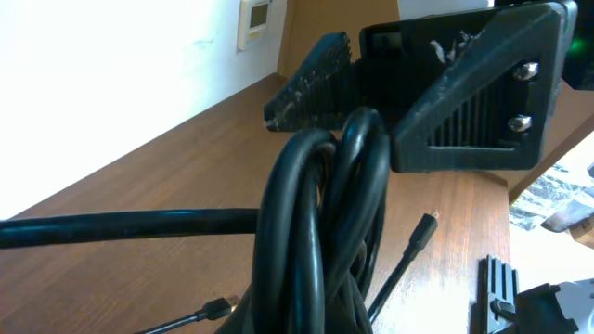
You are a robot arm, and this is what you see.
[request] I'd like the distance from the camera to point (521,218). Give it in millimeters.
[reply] 2026 millimeters
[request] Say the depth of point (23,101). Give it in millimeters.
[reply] 423 millimeters
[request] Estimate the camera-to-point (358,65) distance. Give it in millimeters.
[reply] 209 millimeters
